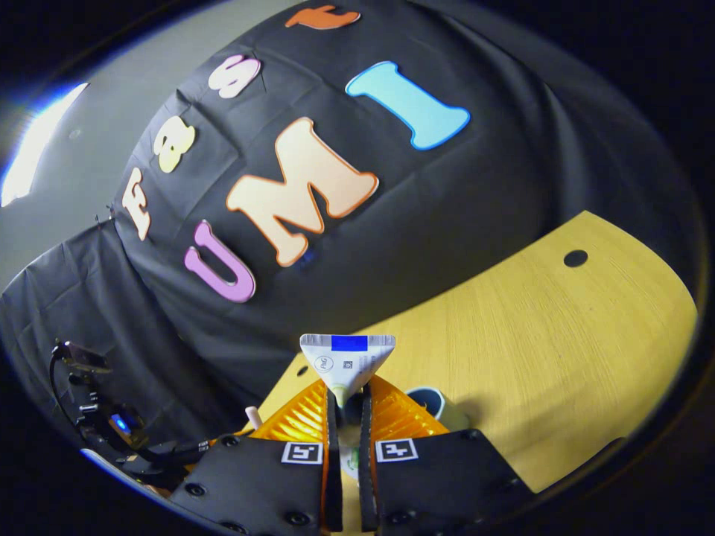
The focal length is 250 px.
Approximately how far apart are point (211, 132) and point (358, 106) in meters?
0.480

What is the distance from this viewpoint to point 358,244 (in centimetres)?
59.6

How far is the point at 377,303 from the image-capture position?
0.663 metres

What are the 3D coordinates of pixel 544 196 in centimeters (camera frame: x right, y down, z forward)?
(44.9, -19.6, 42.0)

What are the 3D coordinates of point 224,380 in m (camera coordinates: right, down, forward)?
(-0.593, 0.574, 0.846)

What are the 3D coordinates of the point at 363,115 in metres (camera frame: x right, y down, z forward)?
(0.020, -0.417, 0.470)

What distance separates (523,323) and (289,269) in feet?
1.974

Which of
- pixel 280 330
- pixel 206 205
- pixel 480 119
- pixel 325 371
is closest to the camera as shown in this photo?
pixel 325 371

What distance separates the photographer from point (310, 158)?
53.9cm

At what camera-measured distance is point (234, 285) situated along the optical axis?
71.6cm

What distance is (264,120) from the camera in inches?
20.55

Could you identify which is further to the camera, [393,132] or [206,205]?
[206,205]

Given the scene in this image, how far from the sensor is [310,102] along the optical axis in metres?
0.480

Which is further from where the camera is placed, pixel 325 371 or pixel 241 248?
pixel 241 248

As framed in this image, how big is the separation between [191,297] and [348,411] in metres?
0.916

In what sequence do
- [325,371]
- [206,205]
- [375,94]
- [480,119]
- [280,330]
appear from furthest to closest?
[280,330] → [206,205] → [375,94] → [480,119] → [325,371]

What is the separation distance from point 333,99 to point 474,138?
14.17 inches

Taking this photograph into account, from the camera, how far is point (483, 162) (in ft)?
1.417

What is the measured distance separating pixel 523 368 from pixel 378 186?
20.03 inches

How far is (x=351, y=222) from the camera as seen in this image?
0.582m

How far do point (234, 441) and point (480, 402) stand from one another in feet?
1.102

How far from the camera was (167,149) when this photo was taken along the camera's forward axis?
1.859ft
